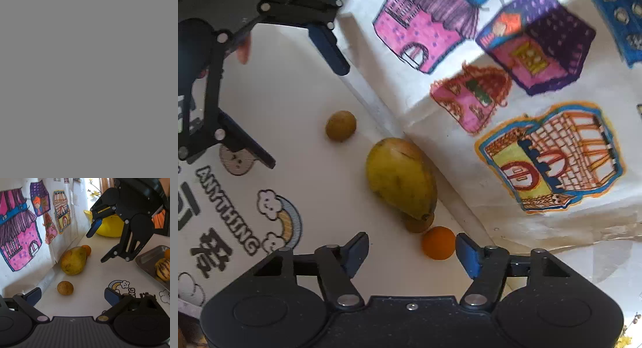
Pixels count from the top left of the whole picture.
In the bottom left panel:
The little brown fruit at pixel (65, 287) lies at roughly 176 mm from the camera.
The width of the little brown fruit at pixel (65, 287) is 30 mm.
